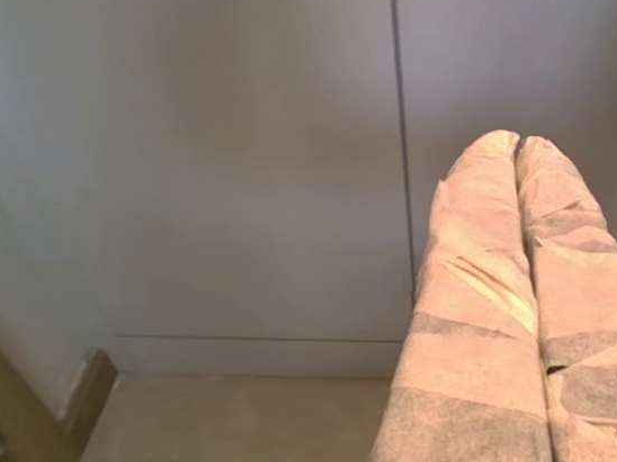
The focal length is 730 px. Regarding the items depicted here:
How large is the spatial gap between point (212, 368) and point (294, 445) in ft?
0.60

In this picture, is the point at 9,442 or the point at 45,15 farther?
the point at 9,442

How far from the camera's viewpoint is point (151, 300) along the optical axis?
1.09 metres

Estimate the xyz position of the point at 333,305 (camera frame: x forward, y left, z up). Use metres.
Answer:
(1.052, -0.035, -0.100)

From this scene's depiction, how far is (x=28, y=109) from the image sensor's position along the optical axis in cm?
84.7

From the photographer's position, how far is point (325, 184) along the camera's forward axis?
878 millimetres

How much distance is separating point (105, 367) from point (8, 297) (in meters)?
0.26

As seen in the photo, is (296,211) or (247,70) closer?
(247,70)

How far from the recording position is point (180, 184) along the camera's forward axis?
907mm

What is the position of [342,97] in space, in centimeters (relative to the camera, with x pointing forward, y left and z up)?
(77.9, -3.5, 14.1)

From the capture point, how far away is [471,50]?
711 mm

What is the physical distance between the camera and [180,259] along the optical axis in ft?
3.31

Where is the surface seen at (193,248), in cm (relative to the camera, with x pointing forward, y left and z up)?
(99.6, 14.3, -2.0)

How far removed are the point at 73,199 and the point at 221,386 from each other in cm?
40.4

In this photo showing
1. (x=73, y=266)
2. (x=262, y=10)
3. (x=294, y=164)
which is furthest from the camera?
(x=73, y=266)

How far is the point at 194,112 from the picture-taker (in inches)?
32.40

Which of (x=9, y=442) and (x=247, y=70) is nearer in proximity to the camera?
(x=247, y=70)

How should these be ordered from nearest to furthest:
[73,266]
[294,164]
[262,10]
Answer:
[262,10] → [294,164] → [73,266]

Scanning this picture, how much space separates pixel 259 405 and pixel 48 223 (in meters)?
0.41

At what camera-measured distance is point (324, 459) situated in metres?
1.10

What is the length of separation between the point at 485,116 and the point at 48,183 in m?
0.51

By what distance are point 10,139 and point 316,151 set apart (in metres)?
0.33

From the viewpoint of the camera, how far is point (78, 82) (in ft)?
2.67
